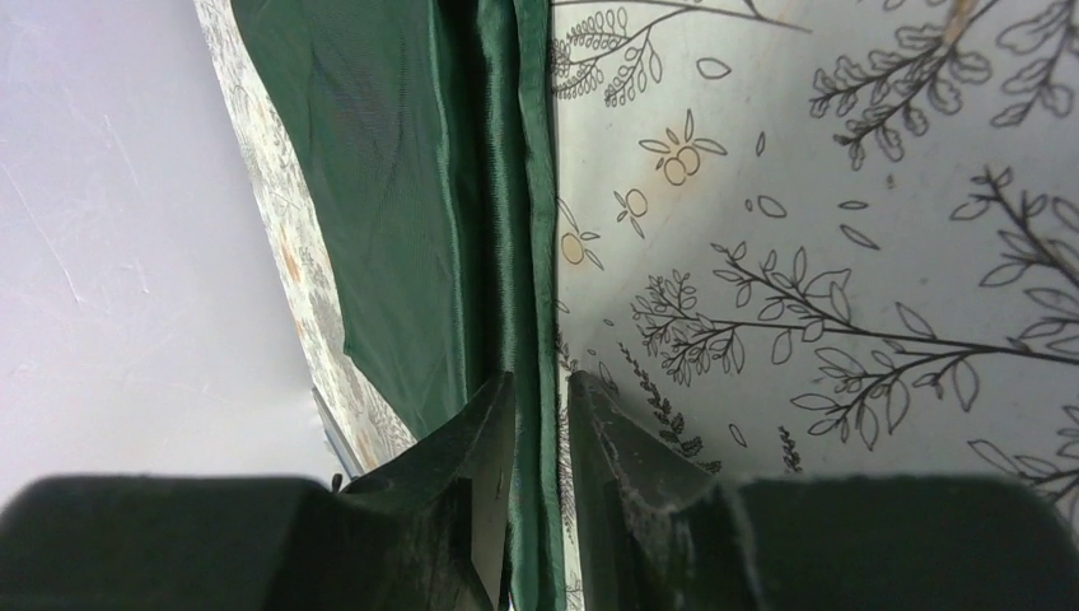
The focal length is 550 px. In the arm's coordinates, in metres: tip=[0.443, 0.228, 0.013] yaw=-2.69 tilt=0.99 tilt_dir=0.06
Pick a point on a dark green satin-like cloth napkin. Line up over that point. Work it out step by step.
Dark green satin-like cloth napkin: pixel (406, 79)
Where the gripper would land: (566, 368)
Error right in the image: about -0.076 m
Error up in the image: about 0.067 m
Image right, in the arm's axes = (cos(yaw), sin(yaw)) = (cos(-2.69), sin(-2.69)) = (-0.900, -0.436)
Image up, in the arm's axes = (-sin(yaw), cos(yaw)) = (0.436, -0.900)
Move = error right * image right + error up * image up = -0.076 * (-0.900, -0.436) + 0.067 * (0.436, -0.900) = (0.098, -0.027) m
Target = tip + move = (0.443, 0.228) + (0.098, -0.027) = (0.541, 0.201) m
Distance to move = sqrt(0.098^2 + (-0.027)^2) = 0.102 m
Lined up already (within 0.02 m)? 0.102 >= 0.02, so no
